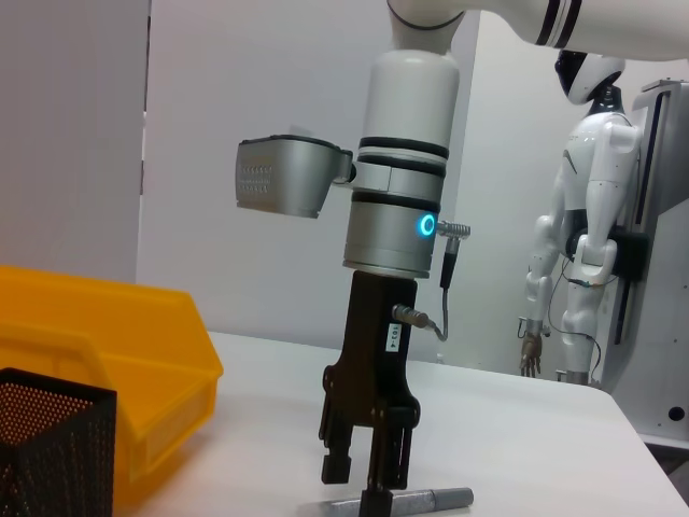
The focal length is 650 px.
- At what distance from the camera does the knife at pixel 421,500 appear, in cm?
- 45.9 centimeters
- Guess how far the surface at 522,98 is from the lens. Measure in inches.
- 87.5 inches
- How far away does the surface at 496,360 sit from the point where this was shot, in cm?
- 238.9 centimeters
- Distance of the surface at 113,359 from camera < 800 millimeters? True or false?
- True
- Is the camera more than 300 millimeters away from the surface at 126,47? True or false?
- True
